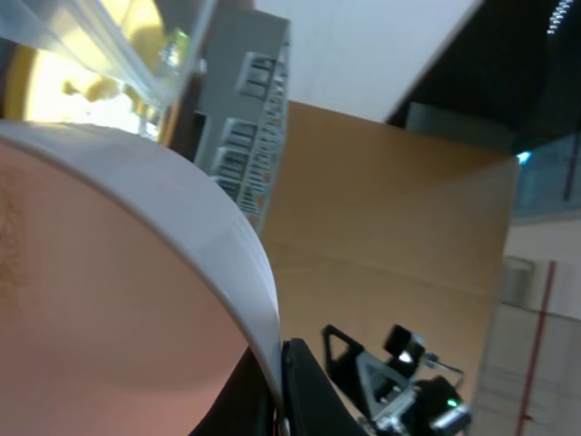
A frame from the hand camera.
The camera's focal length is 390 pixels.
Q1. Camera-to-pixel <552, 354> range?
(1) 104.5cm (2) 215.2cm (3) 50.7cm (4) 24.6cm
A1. 2

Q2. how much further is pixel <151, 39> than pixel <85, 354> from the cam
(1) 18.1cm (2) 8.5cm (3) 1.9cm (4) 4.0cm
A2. 1

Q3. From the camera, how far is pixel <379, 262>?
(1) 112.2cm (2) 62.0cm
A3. 1

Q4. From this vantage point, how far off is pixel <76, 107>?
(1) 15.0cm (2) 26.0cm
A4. 2

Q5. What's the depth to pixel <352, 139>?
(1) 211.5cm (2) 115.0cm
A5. 2

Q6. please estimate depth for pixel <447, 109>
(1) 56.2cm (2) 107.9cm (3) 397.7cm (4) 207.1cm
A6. 2

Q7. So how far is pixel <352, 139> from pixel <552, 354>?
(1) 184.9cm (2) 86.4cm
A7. 1

